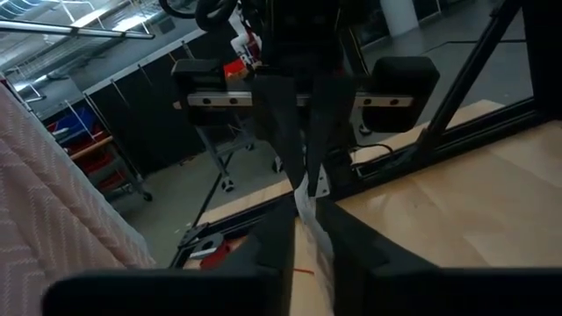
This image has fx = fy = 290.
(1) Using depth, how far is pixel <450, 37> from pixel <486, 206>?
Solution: 452.9cm
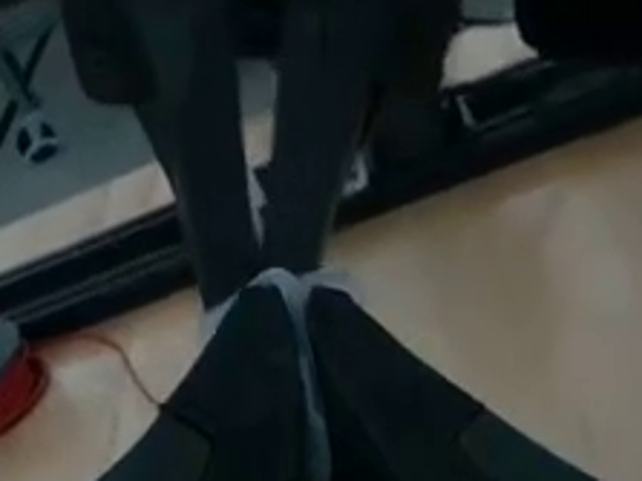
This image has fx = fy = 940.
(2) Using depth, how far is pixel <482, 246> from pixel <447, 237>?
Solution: 2.2cm
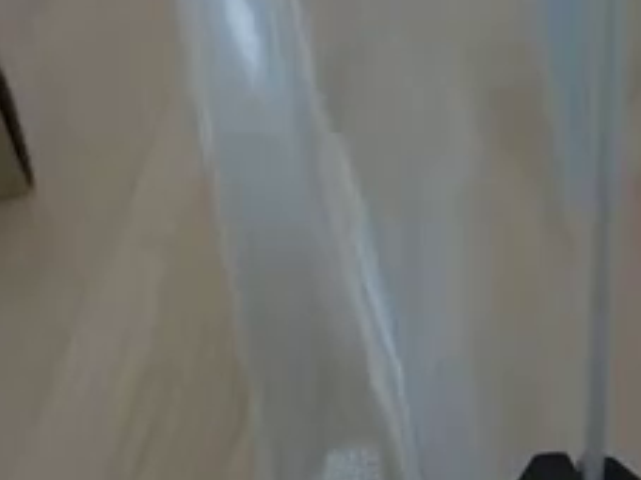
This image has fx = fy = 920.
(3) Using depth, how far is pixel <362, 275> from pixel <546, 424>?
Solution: 6.1cm
